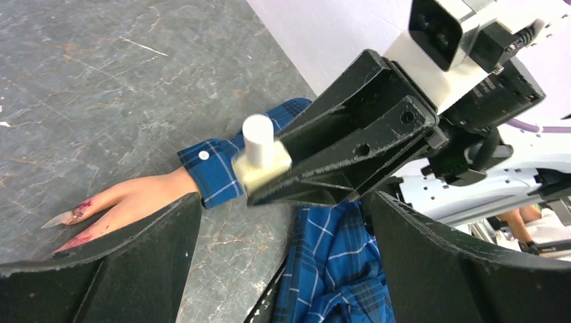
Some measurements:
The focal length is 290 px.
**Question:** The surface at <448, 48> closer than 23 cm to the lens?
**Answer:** yep

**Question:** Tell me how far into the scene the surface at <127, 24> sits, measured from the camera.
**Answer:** 43.9 cm

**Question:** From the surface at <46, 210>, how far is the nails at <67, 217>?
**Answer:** 2.5 cm

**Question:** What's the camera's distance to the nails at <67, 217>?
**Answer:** 27.1 cm

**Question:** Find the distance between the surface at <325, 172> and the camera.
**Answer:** 18.7 cm

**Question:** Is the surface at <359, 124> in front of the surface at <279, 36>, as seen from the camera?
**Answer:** yep

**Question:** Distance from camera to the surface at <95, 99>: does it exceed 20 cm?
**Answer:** yep

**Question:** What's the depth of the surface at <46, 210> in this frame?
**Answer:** 27.6 cm

